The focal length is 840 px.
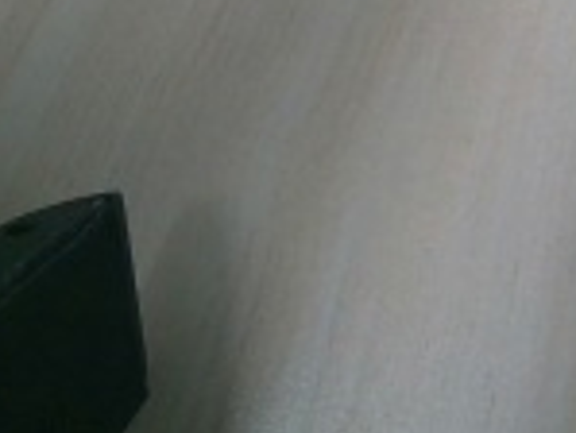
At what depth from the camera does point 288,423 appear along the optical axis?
3.87 inches

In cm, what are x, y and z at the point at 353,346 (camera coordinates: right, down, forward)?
(0.8, 1.5, 10.0)

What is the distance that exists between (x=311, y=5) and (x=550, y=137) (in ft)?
0.13

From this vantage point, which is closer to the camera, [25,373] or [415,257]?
[25,373]

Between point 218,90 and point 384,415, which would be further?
point 218,90

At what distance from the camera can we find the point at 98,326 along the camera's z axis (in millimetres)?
83

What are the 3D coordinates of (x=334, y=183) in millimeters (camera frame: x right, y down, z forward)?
(6, -4, 109)

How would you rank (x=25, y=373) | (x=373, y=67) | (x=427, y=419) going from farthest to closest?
(x=373, y=67) > (x=427, y=419) > (x=25, y=373)

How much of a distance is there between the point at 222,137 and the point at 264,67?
1.2 cm

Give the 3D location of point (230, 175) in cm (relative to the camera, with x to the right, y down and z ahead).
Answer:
(-0.7, -0.5, 11.2)

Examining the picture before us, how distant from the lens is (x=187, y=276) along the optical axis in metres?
0.11

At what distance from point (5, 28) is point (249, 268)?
2.07 inches

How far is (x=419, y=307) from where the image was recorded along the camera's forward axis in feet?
0.33

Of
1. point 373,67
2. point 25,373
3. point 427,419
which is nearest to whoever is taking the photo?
point 25,373

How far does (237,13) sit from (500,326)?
5.9 centimetres

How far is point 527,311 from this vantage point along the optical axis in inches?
3.86

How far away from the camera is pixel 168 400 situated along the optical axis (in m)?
0.10

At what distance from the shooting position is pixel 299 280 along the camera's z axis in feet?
0.34

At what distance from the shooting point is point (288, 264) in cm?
10.6

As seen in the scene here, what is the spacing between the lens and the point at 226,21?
0.402ft

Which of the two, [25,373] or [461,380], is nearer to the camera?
[25,373]

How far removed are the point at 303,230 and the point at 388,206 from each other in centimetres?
1.1

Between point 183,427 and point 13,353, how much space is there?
32mm
